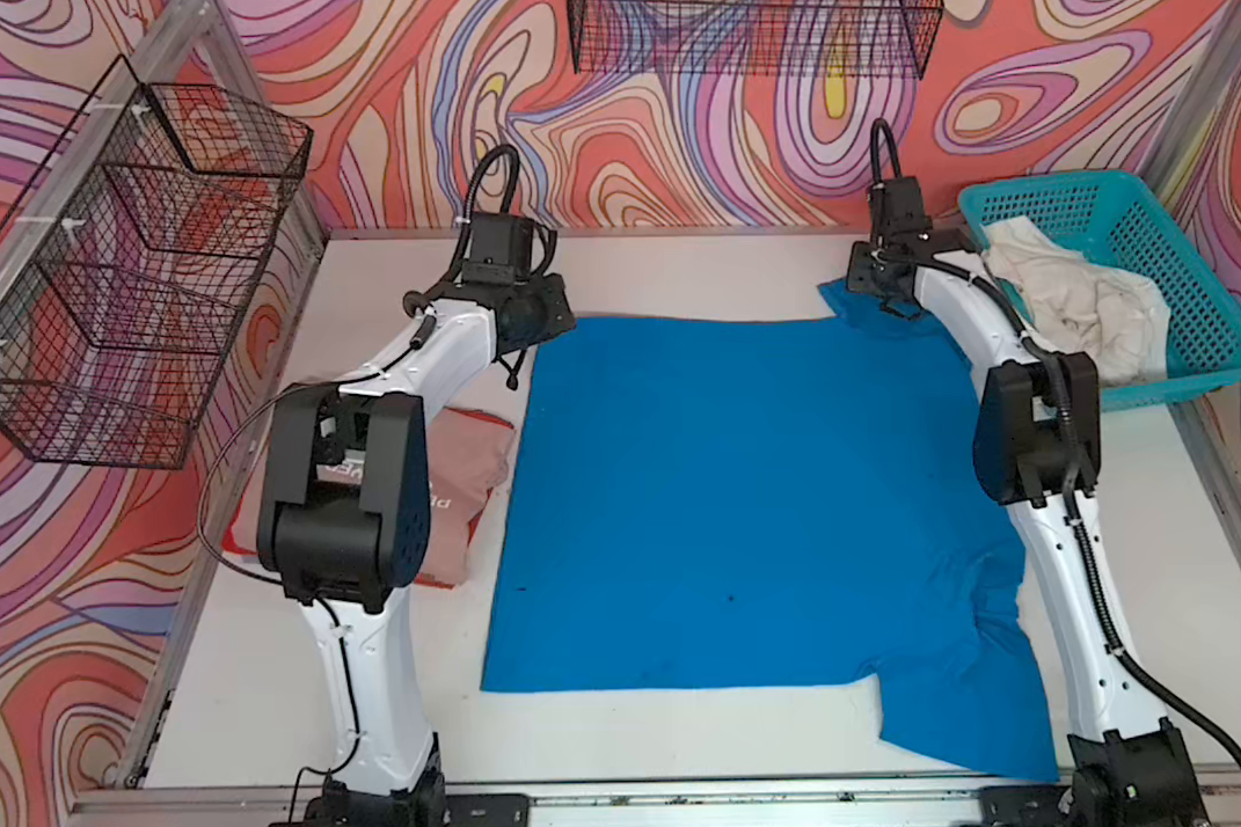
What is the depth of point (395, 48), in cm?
105.4
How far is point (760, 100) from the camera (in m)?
1.126
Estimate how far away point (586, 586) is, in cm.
89.2
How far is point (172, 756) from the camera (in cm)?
80.8
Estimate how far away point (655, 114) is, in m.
1.142
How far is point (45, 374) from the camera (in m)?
0.707
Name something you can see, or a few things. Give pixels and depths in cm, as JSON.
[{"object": "aluminium corner frame post", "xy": [240, 52], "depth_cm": 103.0}]
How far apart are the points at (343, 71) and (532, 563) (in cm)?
66.0
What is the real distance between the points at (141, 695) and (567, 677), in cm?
44.4
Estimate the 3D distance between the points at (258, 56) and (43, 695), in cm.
72.2
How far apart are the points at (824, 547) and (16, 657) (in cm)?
73.8
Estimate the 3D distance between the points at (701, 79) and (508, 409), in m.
0.490
